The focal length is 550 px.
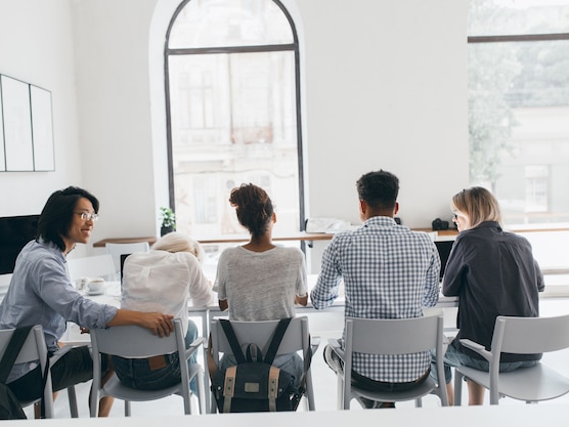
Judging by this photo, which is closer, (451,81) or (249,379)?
(249,379)

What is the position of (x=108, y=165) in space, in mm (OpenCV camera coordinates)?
(-1572, -431, 4936)

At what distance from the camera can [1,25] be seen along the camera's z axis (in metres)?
3.57

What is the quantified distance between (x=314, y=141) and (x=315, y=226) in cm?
77

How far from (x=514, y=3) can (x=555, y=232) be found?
2.23 m

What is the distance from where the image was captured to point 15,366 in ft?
6.67

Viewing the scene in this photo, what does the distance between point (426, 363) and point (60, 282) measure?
140 centimetres

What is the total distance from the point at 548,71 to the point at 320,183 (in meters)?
2.46

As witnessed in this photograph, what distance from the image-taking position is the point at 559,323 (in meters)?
1.97

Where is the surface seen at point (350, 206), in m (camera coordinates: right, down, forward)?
(0.59, -0.06, 4.96)

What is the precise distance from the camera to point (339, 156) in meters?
4.94

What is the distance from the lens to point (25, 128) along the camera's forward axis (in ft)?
12.5

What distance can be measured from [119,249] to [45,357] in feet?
7.63

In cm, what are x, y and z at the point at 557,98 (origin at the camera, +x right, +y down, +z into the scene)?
(260, -109, 530)

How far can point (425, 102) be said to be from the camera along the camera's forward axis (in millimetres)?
4909

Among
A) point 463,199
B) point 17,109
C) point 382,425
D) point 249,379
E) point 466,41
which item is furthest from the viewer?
point 466,41

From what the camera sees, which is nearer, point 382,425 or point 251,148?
point 382,425

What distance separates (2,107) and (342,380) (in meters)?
2.75

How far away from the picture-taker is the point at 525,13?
5.24m

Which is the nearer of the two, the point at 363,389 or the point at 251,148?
the point at 363,389

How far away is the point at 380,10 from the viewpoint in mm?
4842

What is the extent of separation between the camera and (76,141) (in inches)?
191

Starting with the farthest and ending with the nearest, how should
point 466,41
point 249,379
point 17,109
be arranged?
1. point 466,41
2. point 17,109
3. point 249,379
